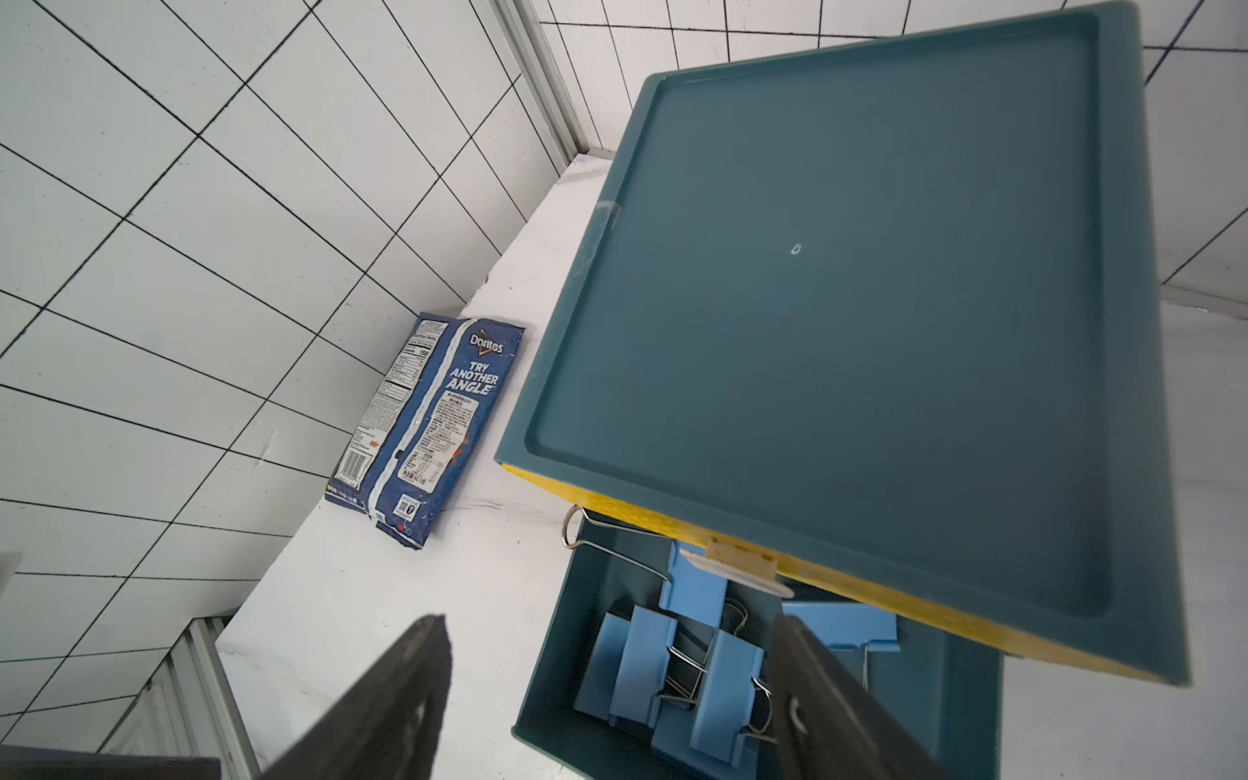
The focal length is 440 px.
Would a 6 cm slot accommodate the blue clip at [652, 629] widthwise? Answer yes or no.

yes

